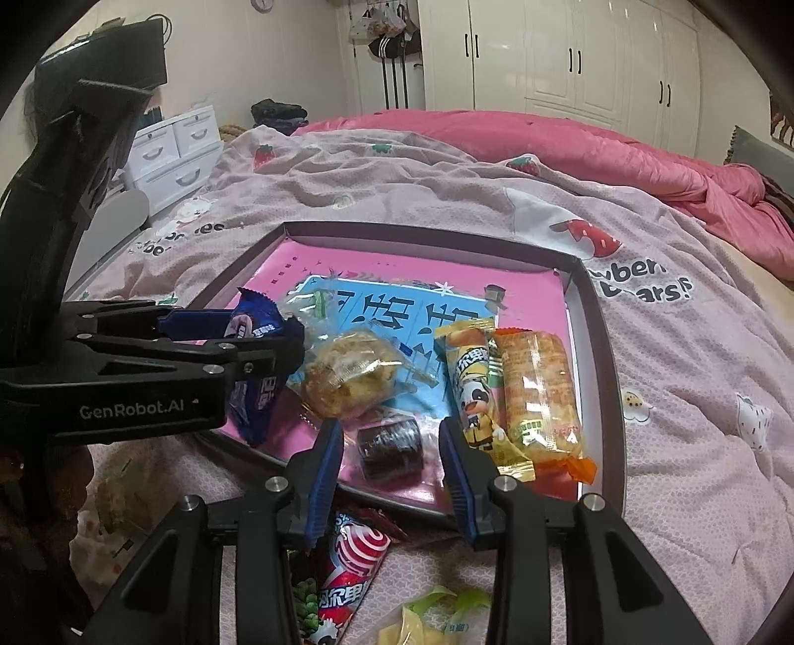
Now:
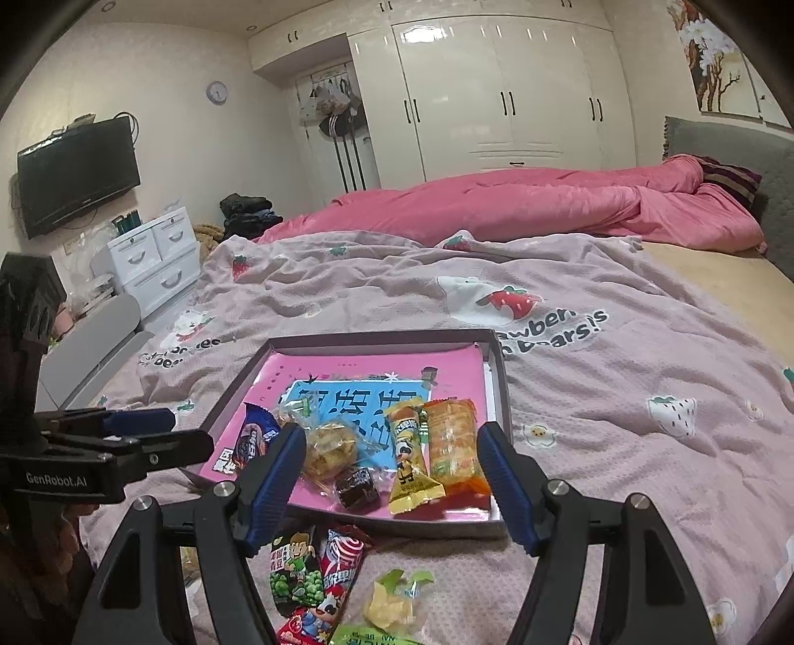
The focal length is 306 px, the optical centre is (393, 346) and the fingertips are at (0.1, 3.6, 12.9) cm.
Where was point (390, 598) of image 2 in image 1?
[425, 633]
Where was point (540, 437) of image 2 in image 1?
[635, 408]
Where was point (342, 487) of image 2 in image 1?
[369, 446]
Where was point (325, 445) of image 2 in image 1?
[351, 367]
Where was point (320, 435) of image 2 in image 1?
[340, 350]
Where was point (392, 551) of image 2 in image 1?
[430, 552]
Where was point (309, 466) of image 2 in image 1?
[322, 400]
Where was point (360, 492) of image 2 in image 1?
[399, 461]
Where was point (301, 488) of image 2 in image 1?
[299, 430]
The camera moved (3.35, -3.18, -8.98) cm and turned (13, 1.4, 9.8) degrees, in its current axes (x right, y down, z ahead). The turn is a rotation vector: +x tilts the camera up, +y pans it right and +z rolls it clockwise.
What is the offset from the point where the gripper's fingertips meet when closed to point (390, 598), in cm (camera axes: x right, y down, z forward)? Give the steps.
Match in image 1: (425, 633)
Lens distortion: too large to triangulate
Depth by eye ≈ 14.0 cm
Right of the camera ≈ -0.2 cm
Down from the camera ≈ 15.4 cm
From the fingertips = (right, down, depth) - fingertips = (-0.2, 15.4, 14.0) - (0.1, 3.6, 12.9) = (-0.3, 11.8, 1.1) cm
Between the fingers? no
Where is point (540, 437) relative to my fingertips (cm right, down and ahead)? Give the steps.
Match in image 1: (635, 408)
Lens distortion: too large to triangulate
Depth by eye ≈ 23.2 cm
Right of the camera ≈ 12.6 cm
Down from the camera ≈ 7.8 cm
From the fingertips = (right, down, depth) - fingertips = (12.6, 7.8, 23.2) - (0.1, 3.6, 12.9) = (12.5, 4.2, 10.3) cm
Between the fingers? no
